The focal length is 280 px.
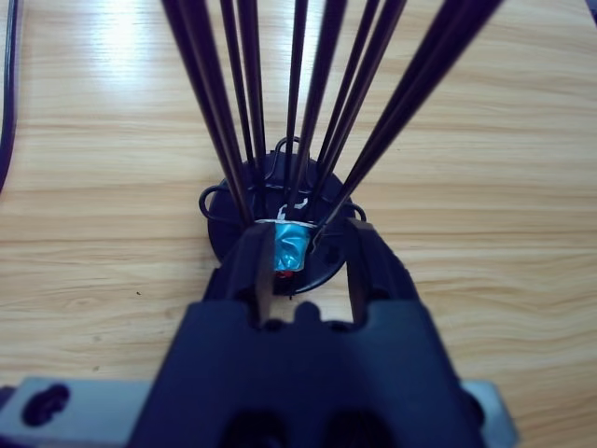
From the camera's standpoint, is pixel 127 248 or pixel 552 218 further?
pixel 552 218

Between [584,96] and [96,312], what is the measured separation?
0.505m

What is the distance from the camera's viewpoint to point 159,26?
24.2cm

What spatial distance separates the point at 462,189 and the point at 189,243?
0.233 metres

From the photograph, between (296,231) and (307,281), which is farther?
(307,281)

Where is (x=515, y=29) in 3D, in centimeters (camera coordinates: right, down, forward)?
(23.2, -23.2, 29.8)

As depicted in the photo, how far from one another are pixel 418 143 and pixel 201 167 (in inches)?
7.47

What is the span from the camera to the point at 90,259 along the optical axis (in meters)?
0.193

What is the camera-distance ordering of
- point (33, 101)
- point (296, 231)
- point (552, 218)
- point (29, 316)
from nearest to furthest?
1. point (296, 231)
2. point (29, 316)
3. point (33, 101)
4. point (552, 218)

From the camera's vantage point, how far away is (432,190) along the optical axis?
0.243m

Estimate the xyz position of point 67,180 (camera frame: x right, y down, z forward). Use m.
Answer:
(-0.178, -0.042, 0.203)

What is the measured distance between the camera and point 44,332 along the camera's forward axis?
0.589 ft

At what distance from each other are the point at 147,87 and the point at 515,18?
395 mm

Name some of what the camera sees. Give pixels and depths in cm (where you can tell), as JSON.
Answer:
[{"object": "black wire capsule rack", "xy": [323, 269]}, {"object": "blue foil capsule", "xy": [290, 247], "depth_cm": 14.2}]

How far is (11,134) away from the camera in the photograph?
0.201 meters

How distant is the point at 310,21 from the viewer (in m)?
0.258

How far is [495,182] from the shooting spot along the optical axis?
9.94 inches

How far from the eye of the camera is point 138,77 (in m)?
0.229
